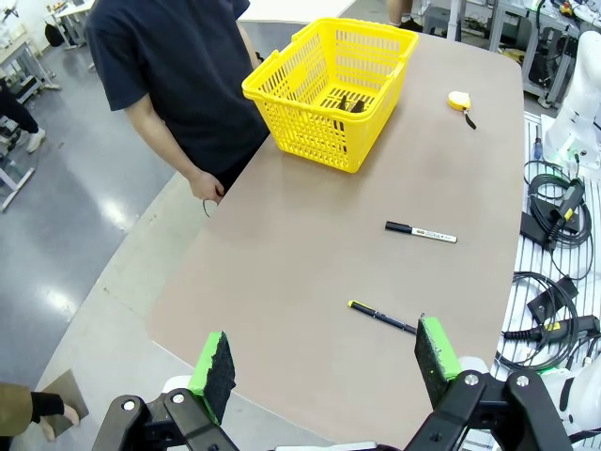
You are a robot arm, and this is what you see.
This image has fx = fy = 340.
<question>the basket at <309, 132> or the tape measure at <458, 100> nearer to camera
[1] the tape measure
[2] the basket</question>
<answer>2</answer>
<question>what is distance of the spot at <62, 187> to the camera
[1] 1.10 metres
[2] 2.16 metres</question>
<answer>2</answer>
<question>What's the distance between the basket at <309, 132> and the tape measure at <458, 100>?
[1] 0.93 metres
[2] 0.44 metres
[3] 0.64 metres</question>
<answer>2</answer>
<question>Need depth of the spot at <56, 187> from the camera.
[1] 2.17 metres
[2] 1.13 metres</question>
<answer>1</answer>
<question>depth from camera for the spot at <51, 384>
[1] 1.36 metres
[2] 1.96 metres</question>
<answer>1</answer>
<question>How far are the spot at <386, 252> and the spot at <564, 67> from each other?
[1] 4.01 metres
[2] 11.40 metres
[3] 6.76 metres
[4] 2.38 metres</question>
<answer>4</answer>
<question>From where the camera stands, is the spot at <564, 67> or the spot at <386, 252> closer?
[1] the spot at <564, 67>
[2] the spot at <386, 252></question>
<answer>2</answer>
